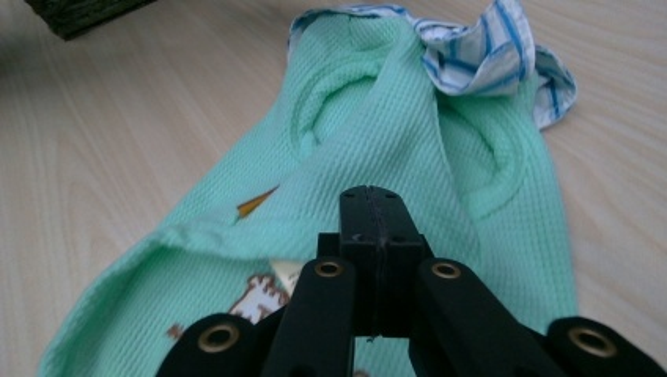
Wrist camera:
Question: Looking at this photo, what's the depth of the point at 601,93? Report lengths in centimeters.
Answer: The point at 601,93 is at a depth of 17.0 centimetres.

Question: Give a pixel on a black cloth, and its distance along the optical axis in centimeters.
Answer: This image doesn't seem to have a black cloth in it.

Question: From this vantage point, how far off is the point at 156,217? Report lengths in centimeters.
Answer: The estimated depth of the point at 156,217 from the camera is 16.8 centimetres.

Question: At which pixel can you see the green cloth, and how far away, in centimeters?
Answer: 370,118, 13.7 centimetres

